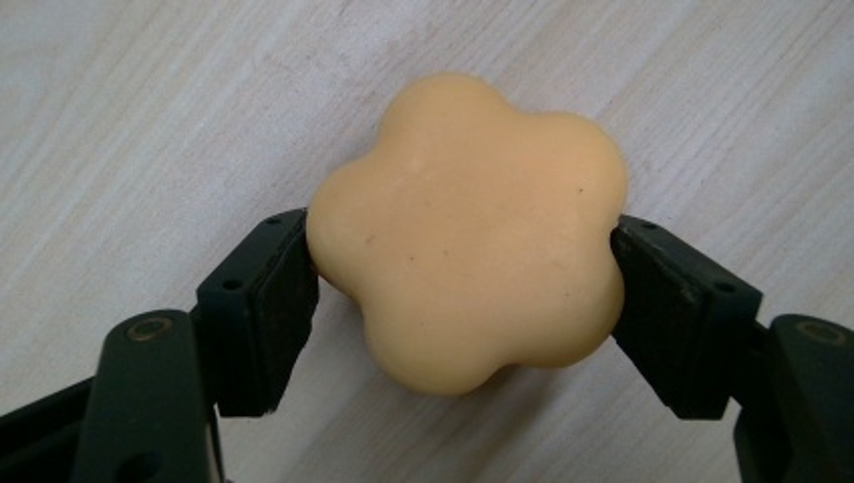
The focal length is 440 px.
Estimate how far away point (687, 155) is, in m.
0.119
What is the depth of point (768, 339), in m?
0.067
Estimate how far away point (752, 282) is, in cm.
11.9
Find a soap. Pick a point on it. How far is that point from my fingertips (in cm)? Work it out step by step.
Where the fingertips would meet: at (466, 249), depth ≈ 11.2 cm
Soap: at (460, 224), depth ≈ 8.0 cm
Forward = object depth − fingertip depth = 8.0 − 11.2 = -3.2 cm
Right of the fingertips ≈ -0.4 cm
Down from the fingertips ≈ -0.5 cm
Distance = √(forward² + right² + down²) = √((-3.2)² + (-0.4)² + (-0.5)²) = 3.3 cm
